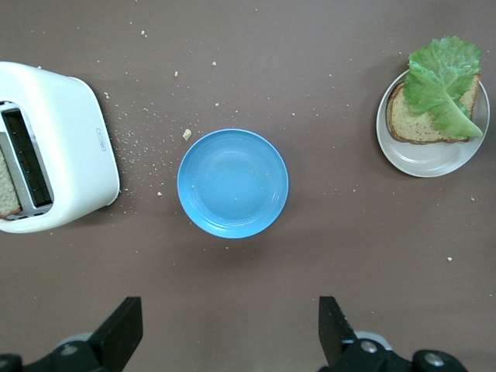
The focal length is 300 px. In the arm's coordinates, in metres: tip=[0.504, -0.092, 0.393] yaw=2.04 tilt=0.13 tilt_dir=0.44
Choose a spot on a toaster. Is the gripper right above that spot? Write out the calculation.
Toaster: pixel (56, 147)
Where the gripper would land: (245, 177)
Error right in the image: about -0.246 m
Error up in the image: about 0.070 m
Image right, in the arm's axes = (cos(yaw), sin(yaw)) = (cos(2.04), sin(2.04)) = (-0.452, 0.892)
Image up, in the arm's axes = (-sin(yaw), cos(yaw)) = (-0.892, -0.452)
Move = error right * image right + error up * image up = -0.246 * (-0.452, 0.892) + 0.070 * (-0.892, -0.452) = (0.049, -0.251) m
Goal = tip + move = (0.504, -0.092) + (0.049, -0.251) = (0.553, -0.343) m
Distance to move = sqrt(0.049^2 + (-0.251)^2) = 0.256 m
Lined up (within 0.02 m)? 0.256 >= 0.02, so no
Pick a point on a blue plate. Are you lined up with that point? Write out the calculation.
Blue plate: pixel (233, 185)
Where the gripper would land: (245, 177)
Error right in the image: about -0.023 m
Error up in the image: about -0.015 m
Image right, in the arm's axes = (cos(yaw), sin(yaw)) = (cos(2.04), sin(2.04)) = (-0.452, 0.892)
Image up, in the arm's axes = (-sin(yaw), cos(yaw)) = (-0.892, -0.452)
Move = error right * image right + error up * image up = -0.023 * (-0.452, 0.892) + (-0.015) * (-0.892, -0.452) = (0.024, -0.014) m
Goal = tip + move = (0.504, -0.092) + (0.024, -0.014) = (0.528, -0.106) m
Distance to move = sqrt(0.024^2 + (-0.014)^2) = 0.028 m
Lined up (within 0.02 m)? 0.028 >= 0.02, so no
